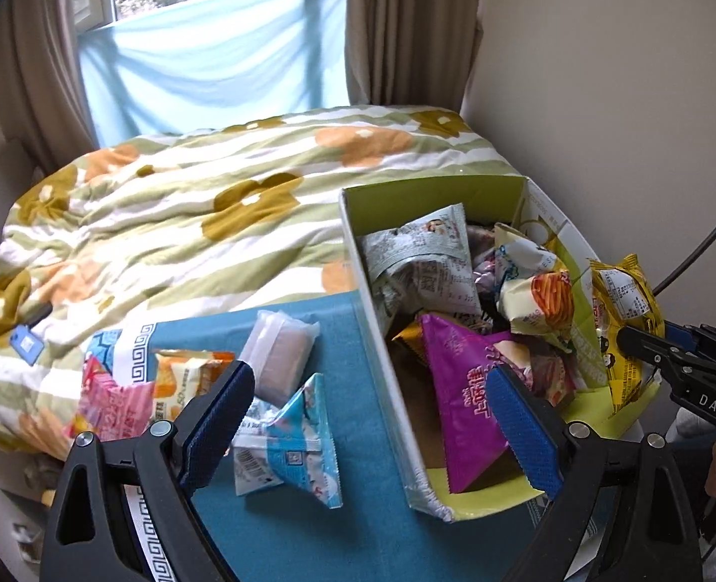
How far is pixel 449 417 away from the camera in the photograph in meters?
0.207

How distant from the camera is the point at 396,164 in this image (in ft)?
2.817

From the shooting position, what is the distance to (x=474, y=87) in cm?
108.8

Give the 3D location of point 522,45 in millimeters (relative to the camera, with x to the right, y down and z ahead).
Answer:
(558, -846, 693)

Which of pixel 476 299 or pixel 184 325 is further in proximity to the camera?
pixel 184 325

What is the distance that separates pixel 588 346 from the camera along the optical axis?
27.5cm

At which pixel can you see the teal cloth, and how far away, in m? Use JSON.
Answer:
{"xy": [351, 526], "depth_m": 0.237}

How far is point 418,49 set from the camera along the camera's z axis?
100.8 cm

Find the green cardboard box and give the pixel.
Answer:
(372, 296)

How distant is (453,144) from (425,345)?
90.6cm

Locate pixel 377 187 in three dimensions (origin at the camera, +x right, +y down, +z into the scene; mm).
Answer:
(20, -111, 318)

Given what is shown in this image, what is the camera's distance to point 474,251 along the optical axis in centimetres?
32.0

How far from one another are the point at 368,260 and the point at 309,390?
12.9 centimetres

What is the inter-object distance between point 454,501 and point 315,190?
763 millimetres

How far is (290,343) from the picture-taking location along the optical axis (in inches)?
12.59

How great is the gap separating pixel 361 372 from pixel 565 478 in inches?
11.33

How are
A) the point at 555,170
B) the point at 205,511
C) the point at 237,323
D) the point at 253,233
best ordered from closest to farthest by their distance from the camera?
the point at 205,511 → the point at 237,323 → the point at 253,233 → the point at 555,170

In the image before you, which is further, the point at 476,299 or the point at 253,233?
the point at 253,233

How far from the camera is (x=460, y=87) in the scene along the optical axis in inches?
44.84
